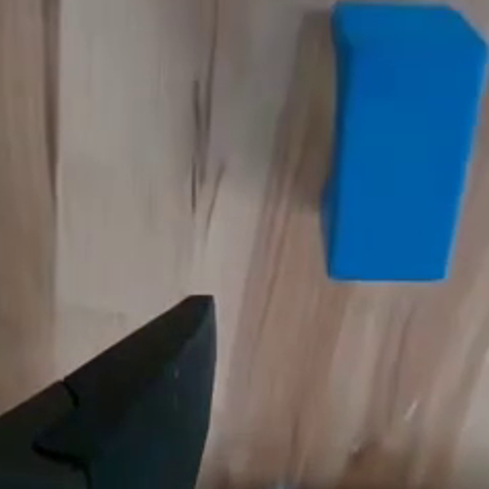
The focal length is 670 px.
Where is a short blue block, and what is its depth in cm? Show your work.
Location: (403, 139)
Edges: (402, 281), (411, 3)
Size in the image = √((411 - 402)² + (281 - 3)²) = 278 px
True size ≈ 6.7 cm
Depth = focal length · true size / size in the image = 670 · 6.7 / 278 = 16.1 cm
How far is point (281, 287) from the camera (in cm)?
20.7
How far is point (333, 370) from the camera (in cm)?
22.6
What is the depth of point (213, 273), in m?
0.20
